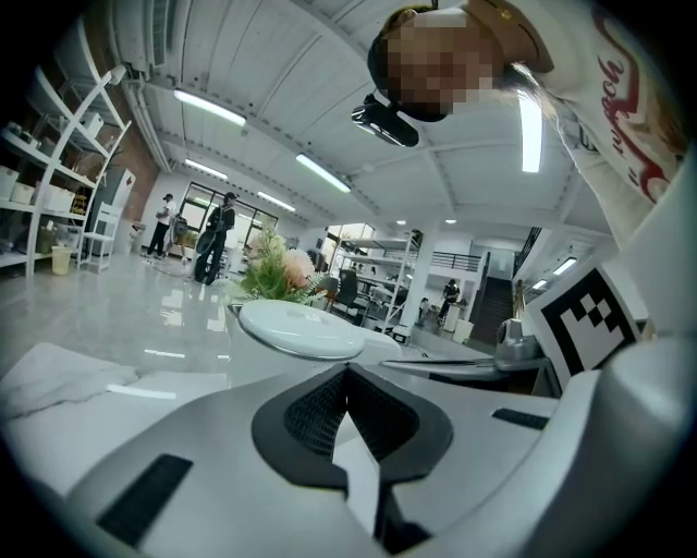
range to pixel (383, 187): 315.2 cm.
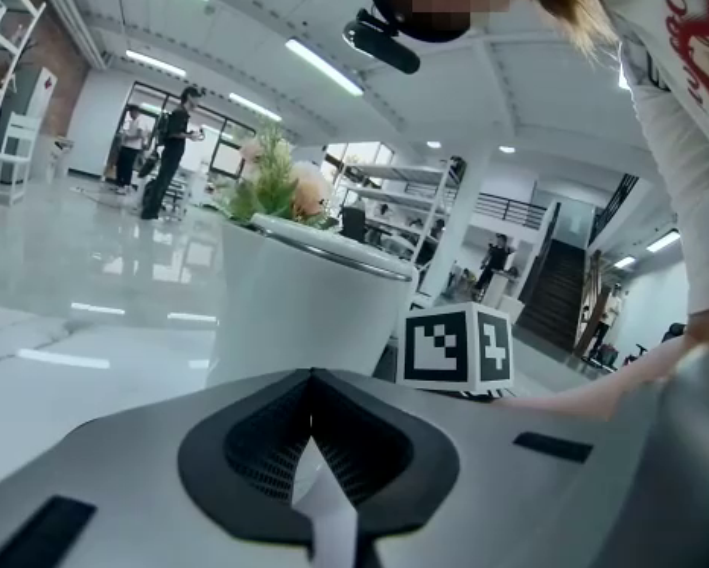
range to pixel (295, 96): 349.5 cm.
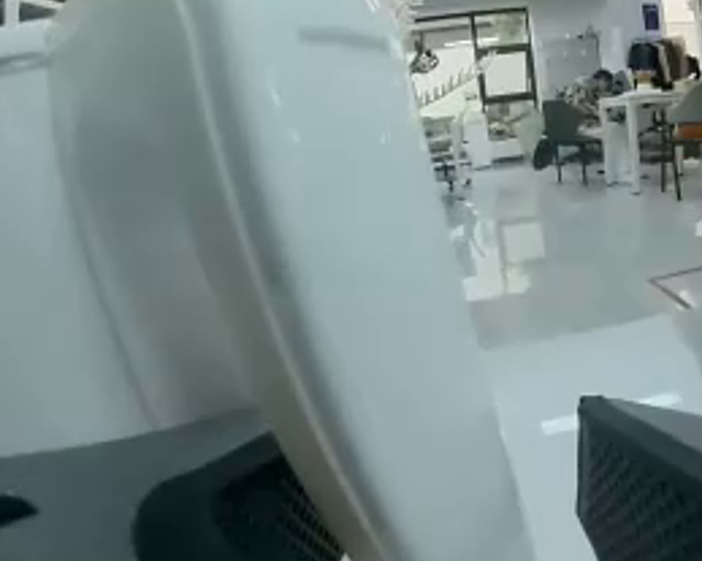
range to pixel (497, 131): 445.7 cm.
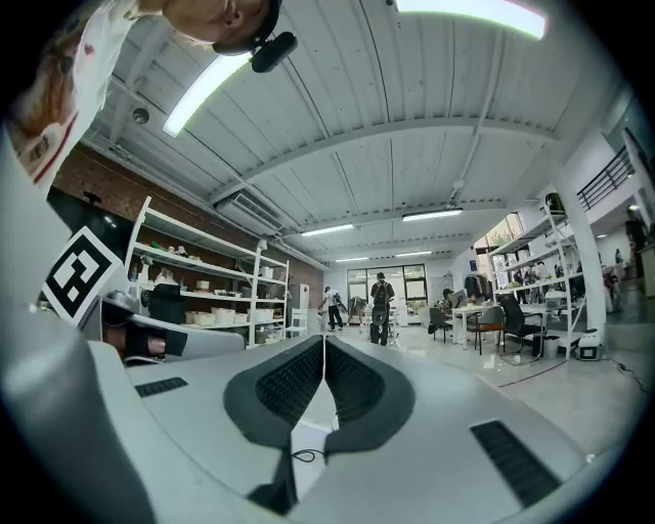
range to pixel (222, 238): 280.3 cm.
